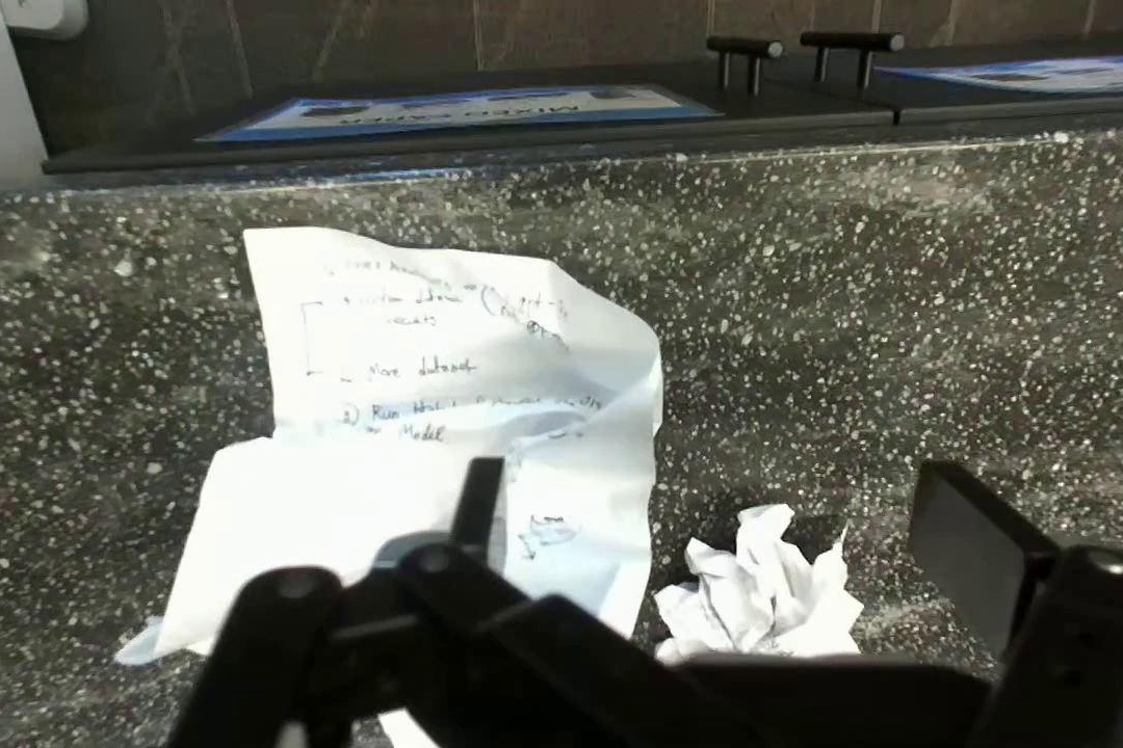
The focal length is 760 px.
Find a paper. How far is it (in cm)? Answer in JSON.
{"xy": [769, 604], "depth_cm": 26.7}
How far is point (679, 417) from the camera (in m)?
0.28
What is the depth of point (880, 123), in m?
0.26
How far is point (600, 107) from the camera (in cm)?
45.6
